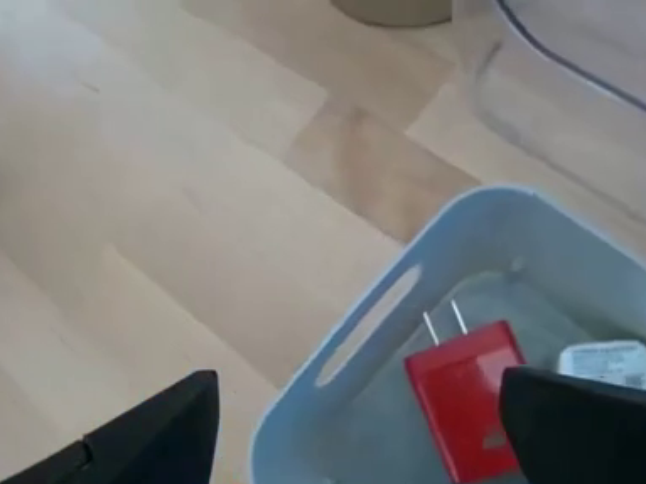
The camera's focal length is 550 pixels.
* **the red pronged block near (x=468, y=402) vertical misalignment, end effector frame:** Down: 58 mm.
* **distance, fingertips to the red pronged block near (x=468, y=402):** 122 mm.
